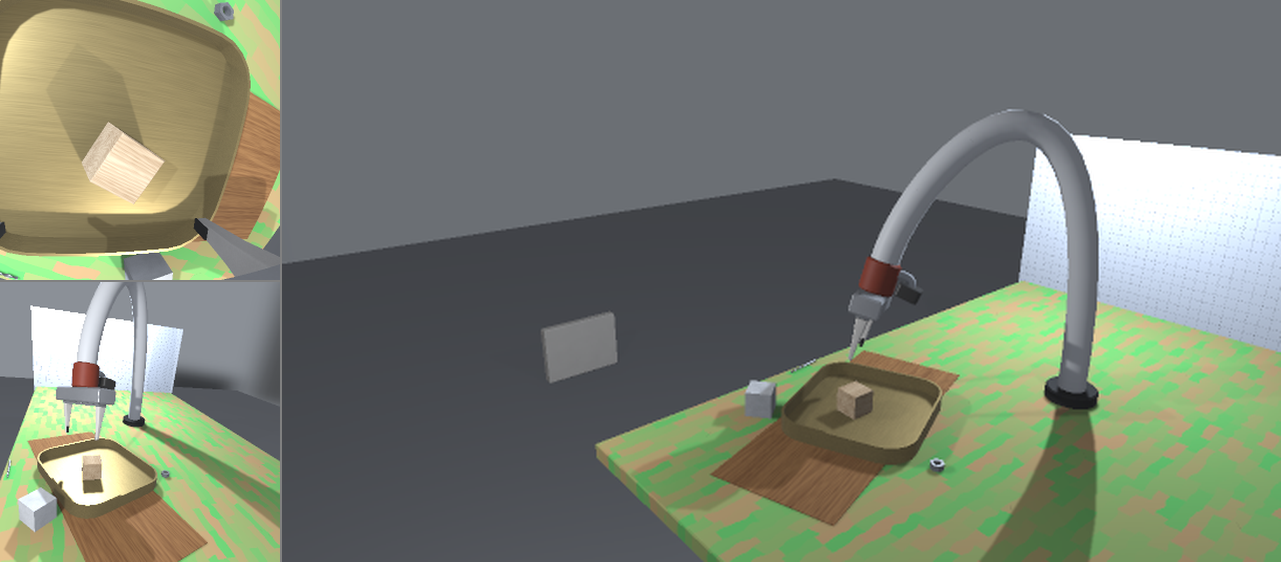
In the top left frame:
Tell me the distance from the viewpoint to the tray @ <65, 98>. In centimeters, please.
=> 18.2cm.
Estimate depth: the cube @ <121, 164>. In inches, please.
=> 6.6in.
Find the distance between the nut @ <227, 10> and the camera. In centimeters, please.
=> 22.0cm.
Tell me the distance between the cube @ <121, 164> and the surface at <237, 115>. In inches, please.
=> 5.6in.
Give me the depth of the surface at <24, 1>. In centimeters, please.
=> 14.8cm.
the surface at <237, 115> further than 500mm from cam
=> No.
